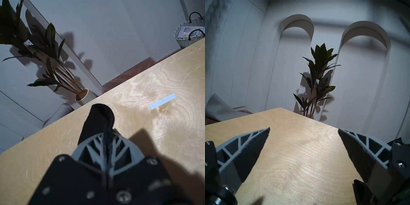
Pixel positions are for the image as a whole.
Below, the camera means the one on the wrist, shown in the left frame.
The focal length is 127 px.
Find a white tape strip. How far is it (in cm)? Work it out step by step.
Location: (162, 101)
Opposite edges: (150, 107), (176, 95)
Size in pixels = sqrt((176 - 150)^2 + (107 - 95)^2) = 29 px
Physical size ≈ 4.5 cm
Distance = focal length * physical size / size in pixels = 127 * 4.5 / 29 = 19.7 cm
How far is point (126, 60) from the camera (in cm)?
167.9
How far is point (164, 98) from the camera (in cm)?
20.3
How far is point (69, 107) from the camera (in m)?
1.855
